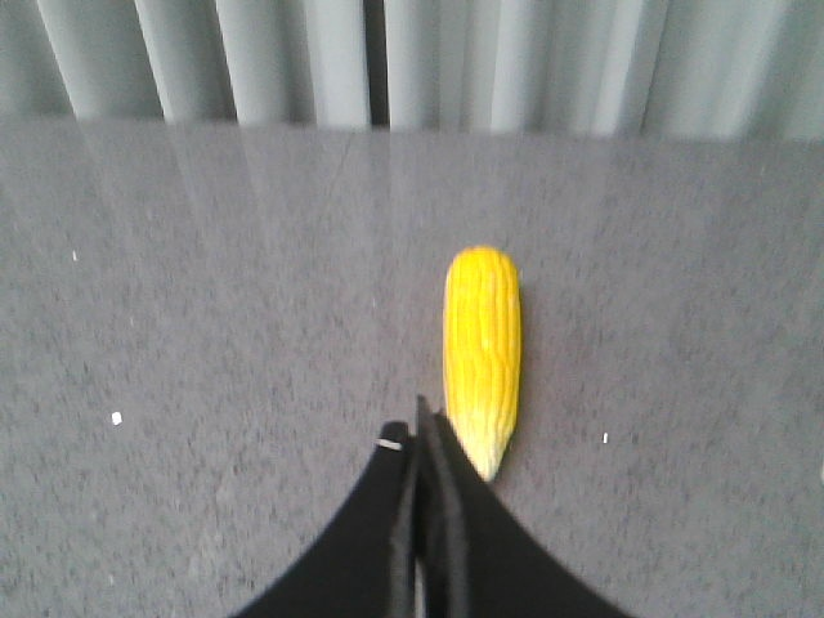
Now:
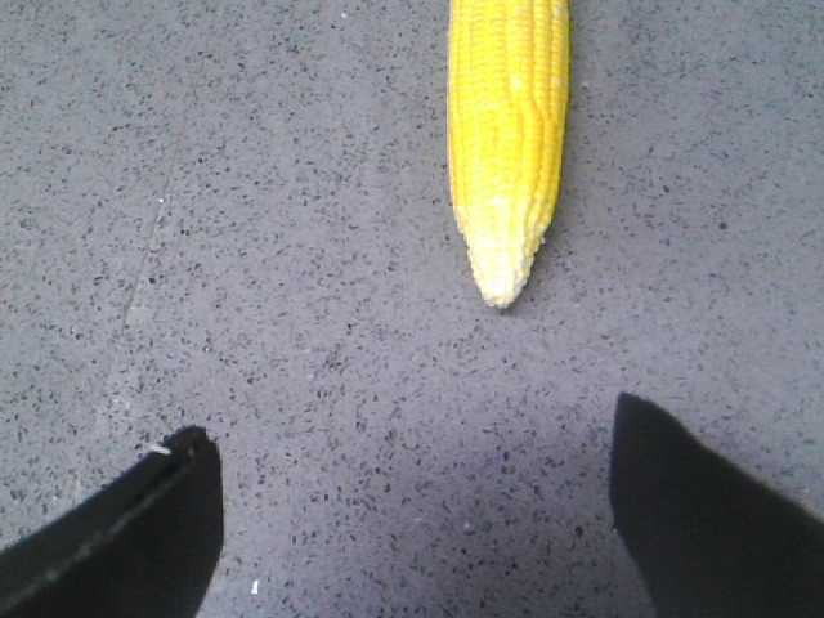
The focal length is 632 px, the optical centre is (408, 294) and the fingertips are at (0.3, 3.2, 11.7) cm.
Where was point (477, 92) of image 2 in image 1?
[461, 349]
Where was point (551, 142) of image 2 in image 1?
[510, 380]
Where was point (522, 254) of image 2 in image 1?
[493, 450]
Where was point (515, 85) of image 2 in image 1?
[485, 346]
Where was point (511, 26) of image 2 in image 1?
[482, 310]
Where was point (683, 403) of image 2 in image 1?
[614, 558]
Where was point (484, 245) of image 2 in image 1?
[468, 443]
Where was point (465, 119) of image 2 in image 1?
[454, 365]
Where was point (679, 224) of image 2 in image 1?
[604, 436]
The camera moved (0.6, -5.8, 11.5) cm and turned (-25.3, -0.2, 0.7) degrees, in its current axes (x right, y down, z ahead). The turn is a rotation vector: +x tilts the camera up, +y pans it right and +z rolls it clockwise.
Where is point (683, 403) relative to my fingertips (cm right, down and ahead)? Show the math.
In image 1: (614, 558)
Lens distortion: small
With the camera's turn undone = (614, 558) rotated by (25.3, 0.2, -0.7) degrees = (602, 263)
Disparity in y = 263 - 403 = -140 px
Pixels from centre = 263 - 294 = -31 px
Depth = (focal length * move down - pixels from centre * move ahead) / disparity = (632 * (-5.8) - (-31) * 11.5) / (-140) = (-3665.6 - (-356.5)) / (-140) = -3309.1 / (-140) = 23.6 cm
Right of the camera = (x - centre x) * depth / focal length = (683 - 408) * 23.6 / 632 = 10.3 cm
Down from the camera = (y - centre y) * depth / focal length = (403 - 294) * 23.6 / 632 = 4.1 cm
From the fingertips = (right, down, depth) - fingertips = (10.3, 4.1, 23.6) - (0.3, 3.2, 11.7) = (10.0, 0.9, 11.9) cm
Would the fingertips close on that exact spot? no
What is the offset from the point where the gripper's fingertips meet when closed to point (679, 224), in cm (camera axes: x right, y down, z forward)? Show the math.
In image 1: (604, 436)
Lens distortion: small
With the camera's turn undone = (604, 436) rotated by (25.3, 0.2, -0.7) degrees = (607, 150)
Disparity in y = 150 - 224 = -74 px
Pixels from centre = 150 - 294 = -144 px
Depth = (focal length * move down - pixels from centre * move ahead) / disparity = (632 * (-5.8) - (-144) * 11.5) / (-74) = (-3665.6 - (-1656)) / (-74) = -2009.6 / (-74) = 27.2 cm
Right of the camera = (x - centre x) * depth / focal length = (679 - 408) * 27.2 / 632 = 11.7 cm
Down from the camera = (y - centre y) * depth / focal length = (224 - 294) * 27.2 / 632 = -3.0 cm
From the fingertips = (right, down, depth) - fingertips = (11.7, -3.0, 27.2) - (0.3, 3.2, 11.7) = (11.4, -6.2, 15.5) cm
Would the fingertips close on that exact spot? no
